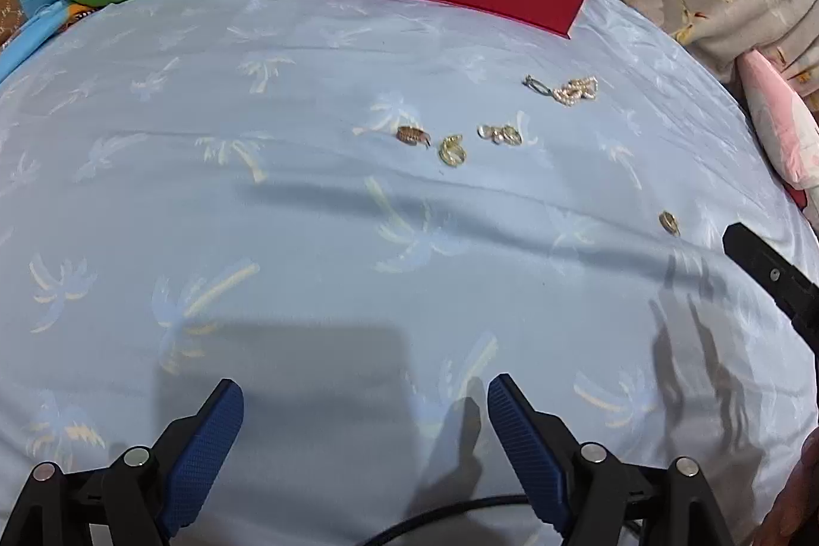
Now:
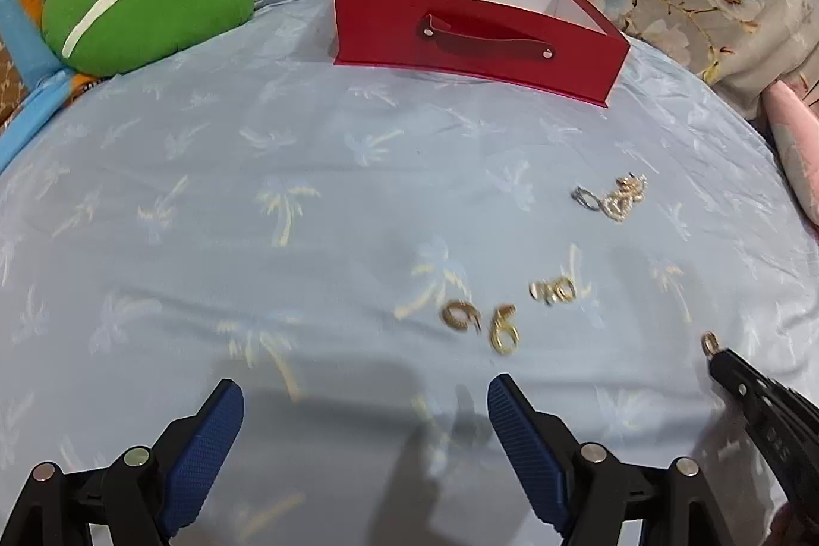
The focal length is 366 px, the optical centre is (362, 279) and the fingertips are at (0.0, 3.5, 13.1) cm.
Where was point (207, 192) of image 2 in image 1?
[195, 66]
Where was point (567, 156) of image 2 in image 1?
[522, 59]
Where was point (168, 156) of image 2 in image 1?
[160, 48]
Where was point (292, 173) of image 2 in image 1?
[272, 50]
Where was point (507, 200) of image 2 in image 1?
[461, 75]
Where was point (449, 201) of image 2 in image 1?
[408, 72]
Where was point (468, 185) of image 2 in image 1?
[426, 63]
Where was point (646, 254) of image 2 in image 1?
[595, 133]
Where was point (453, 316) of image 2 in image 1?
[406, 137]
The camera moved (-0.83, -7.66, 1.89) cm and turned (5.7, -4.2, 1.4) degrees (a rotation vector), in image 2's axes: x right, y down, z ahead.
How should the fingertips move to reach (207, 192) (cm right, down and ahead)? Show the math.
Same point in image 1: (195, 66)
Lens distortion: too large to triangulate
Depth ≈ 22.6 cm
Right of the camera ≈ -10.5 cm
Down from the camera ≈ -5.9 cm
From the fingertips = (right, down, depth) - fingertips = (-10.5, -5.9, 22.6) - (0.0, 3.5, 13.1) = (-10.5, -9.4, 9.5) cm
Between the fingers? no
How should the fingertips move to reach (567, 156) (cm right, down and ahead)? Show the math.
Same point in image 1: (522, 59)
Lens distortion: too large to triangulate
Depth ≈ 25.8 cm
Right of the camera ≈ 17.1 cm
Down from the camera ≈ -10.2 cm
From the fingertips = (right, down, depth) - fingertips = (17.1, -10.2, 25.8) - (0.0, 3.5, 13.1) = (17.1, -13.7, 12.7) cm
Between the fingers? no
